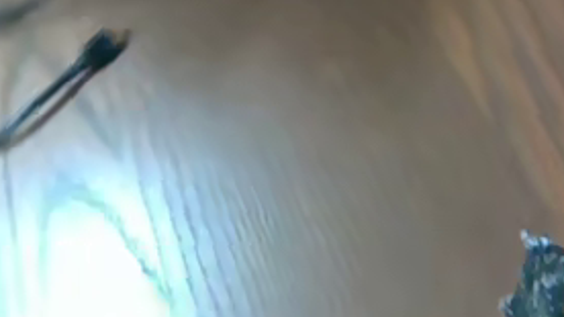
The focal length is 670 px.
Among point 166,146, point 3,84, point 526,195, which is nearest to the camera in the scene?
point 526,195

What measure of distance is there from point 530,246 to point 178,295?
17.0cm

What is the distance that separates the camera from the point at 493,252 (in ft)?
1.10

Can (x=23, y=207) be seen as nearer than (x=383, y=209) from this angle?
No

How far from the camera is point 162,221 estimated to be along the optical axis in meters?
0.36

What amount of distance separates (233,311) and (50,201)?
0.405ft

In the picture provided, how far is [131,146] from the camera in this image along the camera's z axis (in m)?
0.37

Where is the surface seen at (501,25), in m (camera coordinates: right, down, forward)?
(0.109, -0.068, 0.353)

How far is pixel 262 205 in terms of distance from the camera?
35.5cm

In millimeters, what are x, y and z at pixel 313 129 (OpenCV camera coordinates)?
(15, -16, 358)

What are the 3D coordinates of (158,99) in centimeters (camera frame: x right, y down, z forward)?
(-7.1, -3.4, 37.5)

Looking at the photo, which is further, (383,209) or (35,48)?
(35,48)

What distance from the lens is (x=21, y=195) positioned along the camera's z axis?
1.239 ft

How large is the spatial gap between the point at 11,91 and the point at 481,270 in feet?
0.92

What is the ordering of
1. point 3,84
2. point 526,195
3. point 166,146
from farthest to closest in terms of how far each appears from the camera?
point 3,84
point 166,146
point 526,195

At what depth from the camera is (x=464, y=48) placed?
0.35 metres

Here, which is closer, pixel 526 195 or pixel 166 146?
pixel 526 195

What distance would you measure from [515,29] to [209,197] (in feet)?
0.58

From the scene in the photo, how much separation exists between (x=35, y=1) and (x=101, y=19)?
51 mm

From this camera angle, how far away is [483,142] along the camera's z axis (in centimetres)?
34.4

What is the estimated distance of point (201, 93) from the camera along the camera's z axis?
1.221ft

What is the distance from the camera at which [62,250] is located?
0.37 metres

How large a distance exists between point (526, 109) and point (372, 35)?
0.269ft
